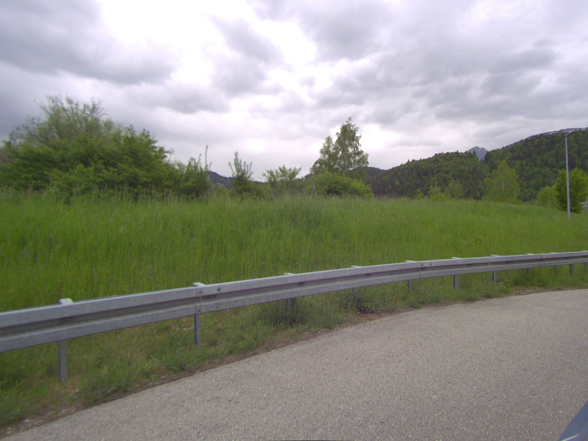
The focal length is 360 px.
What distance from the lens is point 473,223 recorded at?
13.5 m

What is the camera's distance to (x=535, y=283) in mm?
8202

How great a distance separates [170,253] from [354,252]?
14.1ft

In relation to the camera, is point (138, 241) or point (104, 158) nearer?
point (138, 241)

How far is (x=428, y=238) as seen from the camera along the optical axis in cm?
1112

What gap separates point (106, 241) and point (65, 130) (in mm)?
8698

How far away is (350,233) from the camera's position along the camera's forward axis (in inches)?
382

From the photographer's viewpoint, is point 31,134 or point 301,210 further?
point 31,134

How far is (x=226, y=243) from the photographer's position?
7.97 m

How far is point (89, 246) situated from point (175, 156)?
11579mm

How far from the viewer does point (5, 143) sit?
44.5 ft

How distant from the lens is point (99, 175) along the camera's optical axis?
40.8ft

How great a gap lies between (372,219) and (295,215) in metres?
2.70

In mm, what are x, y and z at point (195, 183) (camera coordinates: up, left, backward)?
(1453, 3998, -15125)

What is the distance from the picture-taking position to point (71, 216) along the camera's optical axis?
292 inches

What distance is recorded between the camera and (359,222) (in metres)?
11.1

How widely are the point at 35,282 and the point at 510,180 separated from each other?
210 feet

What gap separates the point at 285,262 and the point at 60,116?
974cm

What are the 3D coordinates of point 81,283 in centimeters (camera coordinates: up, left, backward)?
(-85, 301, -534)

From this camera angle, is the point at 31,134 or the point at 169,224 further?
the point at 31,134

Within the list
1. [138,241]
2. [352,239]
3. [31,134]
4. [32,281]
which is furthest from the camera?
[31,134]

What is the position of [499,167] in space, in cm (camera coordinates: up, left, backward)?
(852, -3396, -5870)

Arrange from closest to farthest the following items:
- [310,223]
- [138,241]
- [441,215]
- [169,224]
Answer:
[138,241], [169,224], [310,223], [441,215]
